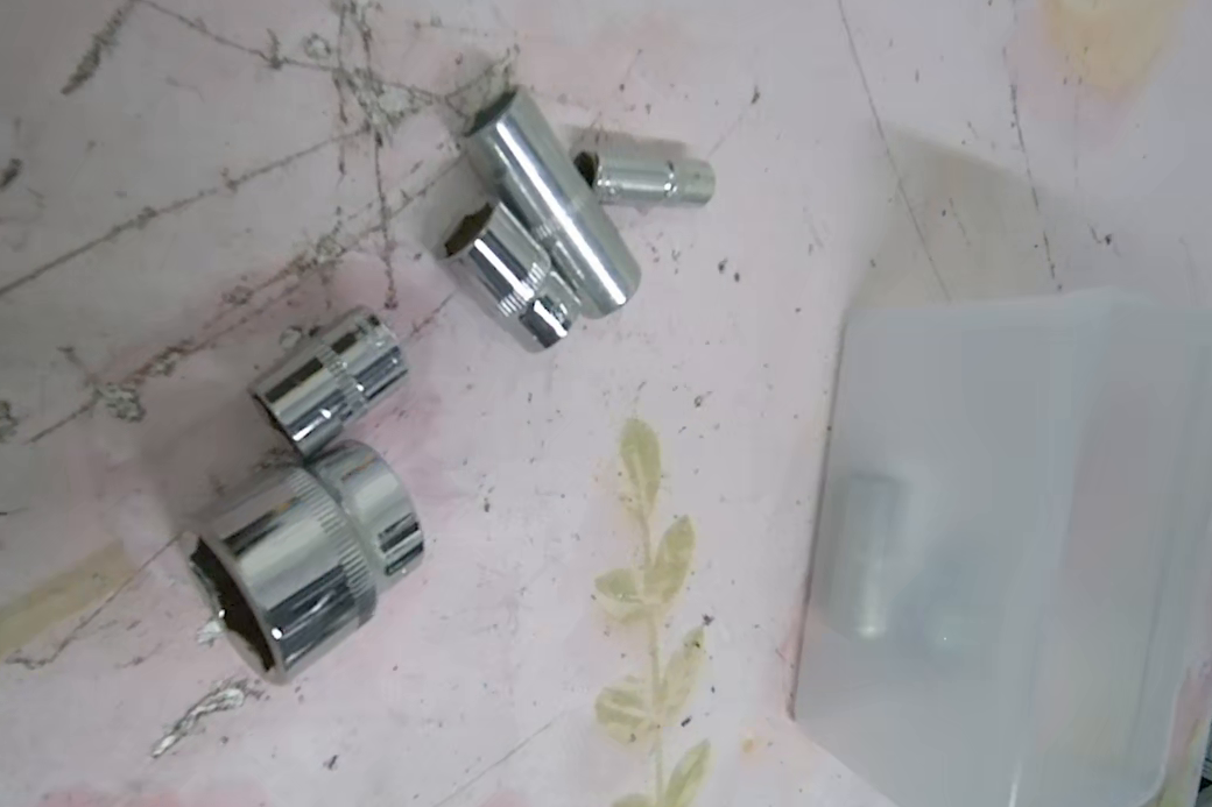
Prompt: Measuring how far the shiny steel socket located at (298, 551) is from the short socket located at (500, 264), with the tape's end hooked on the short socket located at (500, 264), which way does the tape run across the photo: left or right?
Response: Left

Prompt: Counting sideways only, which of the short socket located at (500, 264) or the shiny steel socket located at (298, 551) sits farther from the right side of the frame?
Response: The shiny steel socket

